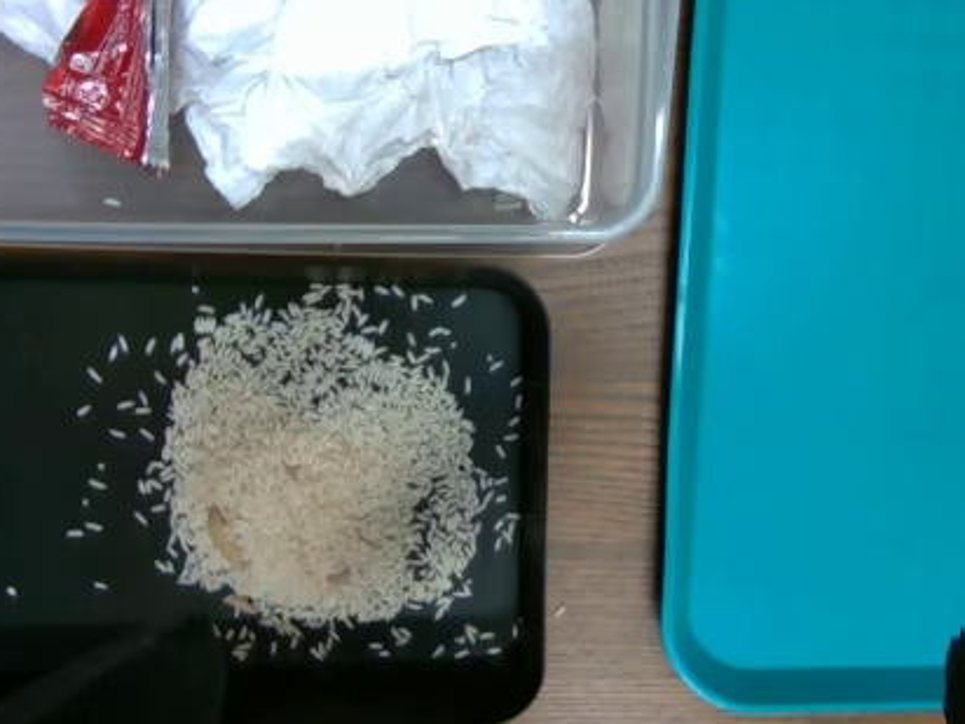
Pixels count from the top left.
how far is the black tray at (1, 324) off the gripper centerline, left or right? Answer in centimeters.
23.6 left
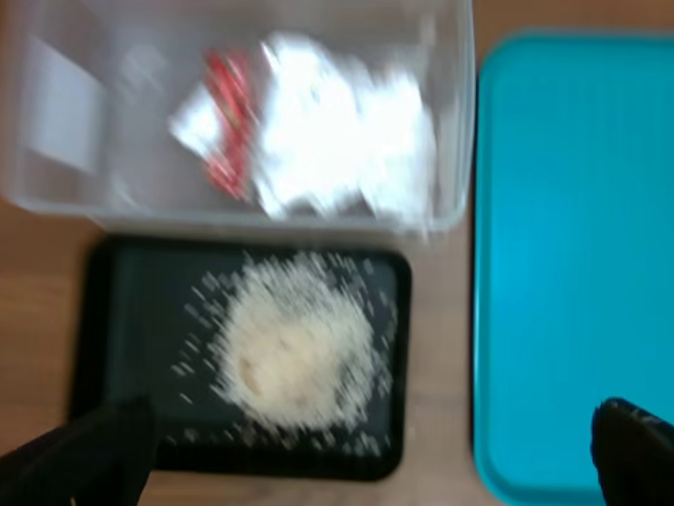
how far is the black tray at (146, 271) off the gripper centerline, left or right? Answer in centimeters.
20.6 left
